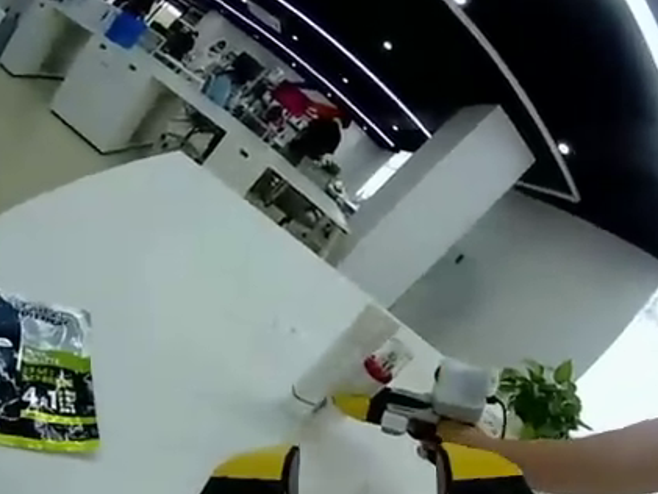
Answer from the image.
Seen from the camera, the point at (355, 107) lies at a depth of 5605 millimetres.
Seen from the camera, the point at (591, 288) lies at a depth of 2176 millimetres.
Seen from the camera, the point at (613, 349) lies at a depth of 1736 millimetres.
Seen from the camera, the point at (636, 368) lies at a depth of 1489 millimetres.
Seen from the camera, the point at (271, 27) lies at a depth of 5266 millimetres.
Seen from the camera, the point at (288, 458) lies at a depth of 87 millimetres.
